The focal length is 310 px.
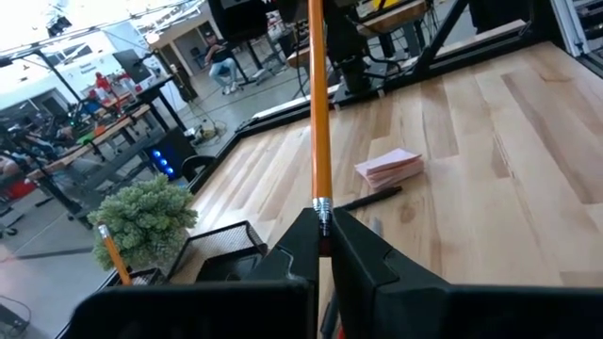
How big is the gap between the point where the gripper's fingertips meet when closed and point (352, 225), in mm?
21

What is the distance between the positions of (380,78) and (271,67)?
16.815 feet

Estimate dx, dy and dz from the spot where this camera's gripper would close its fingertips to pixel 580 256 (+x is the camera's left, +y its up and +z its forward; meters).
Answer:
(-0.208, -0.047, 0.127)

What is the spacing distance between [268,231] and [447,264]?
25.1 cm

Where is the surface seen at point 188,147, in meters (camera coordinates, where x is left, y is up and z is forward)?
(1.445, 0.313, 3.847)

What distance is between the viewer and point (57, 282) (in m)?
2.67

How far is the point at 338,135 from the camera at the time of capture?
0.62 meters

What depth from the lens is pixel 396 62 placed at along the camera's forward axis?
2.212 feet

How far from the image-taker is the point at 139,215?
0.42 m

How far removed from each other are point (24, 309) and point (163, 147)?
1.89 meters

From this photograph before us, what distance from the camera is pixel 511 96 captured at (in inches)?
18.16

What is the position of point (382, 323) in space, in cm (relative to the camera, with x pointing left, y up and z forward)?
(-1.5, -2.8, 5.5)

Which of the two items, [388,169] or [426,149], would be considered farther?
[426,149]

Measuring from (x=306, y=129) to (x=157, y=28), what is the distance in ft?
15.91

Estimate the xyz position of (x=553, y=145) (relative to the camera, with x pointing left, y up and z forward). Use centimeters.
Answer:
(-28.5, 3.0, 34.3)

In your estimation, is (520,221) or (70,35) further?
(70,35)

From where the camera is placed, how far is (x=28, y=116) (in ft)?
11.26

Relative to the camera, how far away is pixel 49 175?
309.7 centimetres

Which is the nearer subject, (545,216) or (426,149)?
(545,216)

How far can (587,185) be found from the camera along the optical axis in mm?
285

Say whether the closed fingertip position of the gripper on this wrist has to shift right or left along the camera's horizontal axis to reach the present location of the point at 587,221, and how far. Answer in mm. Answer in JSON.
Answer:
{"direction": "right", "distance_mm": 232}

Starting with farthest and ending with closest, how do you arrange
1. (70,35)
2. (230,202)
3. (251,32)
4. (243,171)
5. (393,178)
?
1. (70,35)
2. (243,171)
3. (230,202)
4. (393,178)
5. (251,32)

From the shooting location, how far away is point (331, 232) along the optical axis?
0.09 meters

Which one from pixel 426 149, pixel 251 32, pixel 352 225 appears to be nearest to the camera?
pixel 352 225

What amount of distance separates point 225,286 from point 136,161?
424.4 cm

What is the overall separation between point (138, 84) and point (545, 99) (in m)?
4.21

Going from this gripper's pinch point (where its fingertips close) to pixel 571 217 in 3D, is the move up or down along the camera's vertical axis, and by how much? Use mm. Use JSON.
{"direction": "down", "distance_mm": 21}
